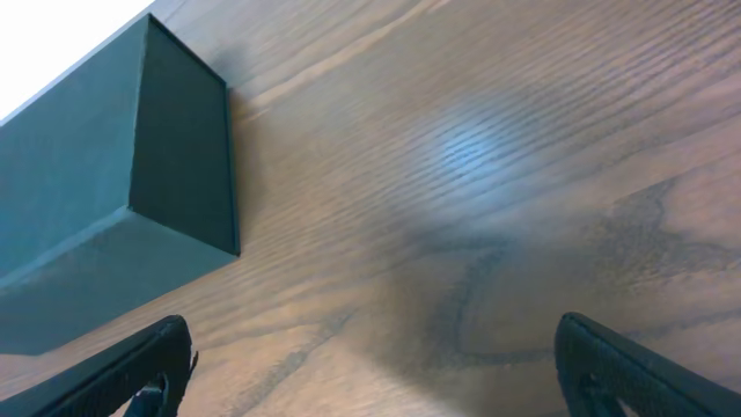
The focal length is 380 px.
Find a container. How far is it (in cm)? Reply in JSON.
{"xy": [104, 198], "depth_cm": 19.4}
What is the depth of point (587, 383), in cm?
8.0
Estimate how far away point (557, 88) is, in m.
0.199
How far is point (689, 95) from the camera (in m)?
0.169
